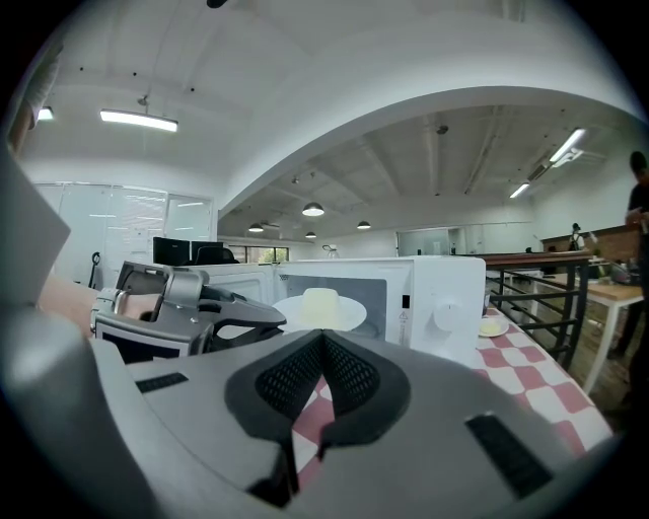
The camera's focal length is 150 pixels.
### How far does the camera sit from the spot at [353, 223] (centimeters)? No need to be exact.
530

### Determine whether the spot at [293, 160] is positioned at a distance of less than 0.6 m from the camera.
no

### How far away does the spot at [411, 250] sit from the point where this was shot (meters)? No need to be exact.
4.84

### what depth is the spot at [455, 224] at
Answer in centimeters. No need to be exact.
370

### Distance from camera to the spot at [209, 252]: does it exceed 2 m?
no

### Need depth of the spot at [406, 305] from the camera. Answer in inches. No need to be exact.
9

